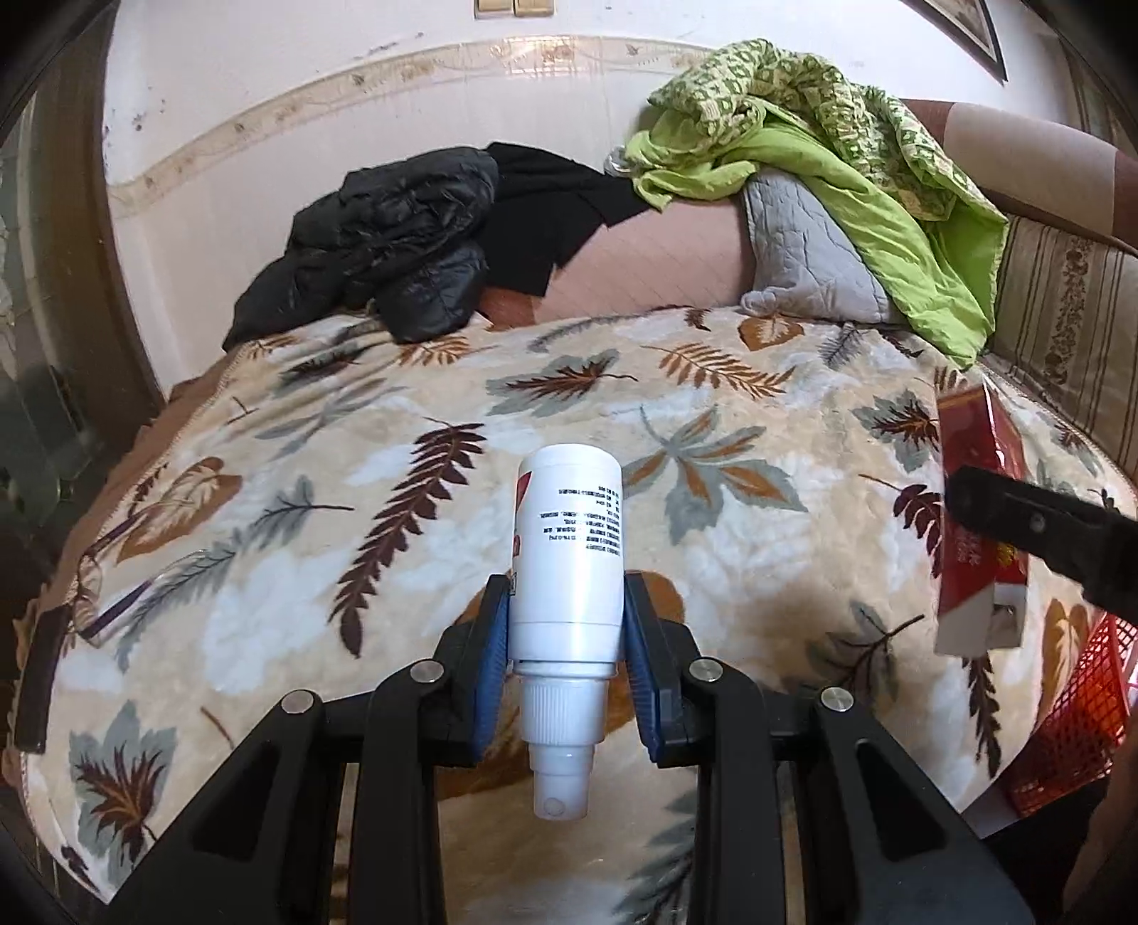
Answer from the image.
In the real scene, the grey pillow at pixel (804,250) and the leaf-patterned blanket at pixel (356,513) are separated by six hundred ninety-eight millimetres, point to point.
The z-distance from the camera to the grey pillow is five hundred forty-nine millimetres.
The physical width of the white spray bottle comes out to twenty-seven millimetres.
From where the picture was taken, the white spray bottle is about one hundred two millimetres away.
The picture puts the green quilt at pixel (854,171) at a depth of five hundred three millimetres.
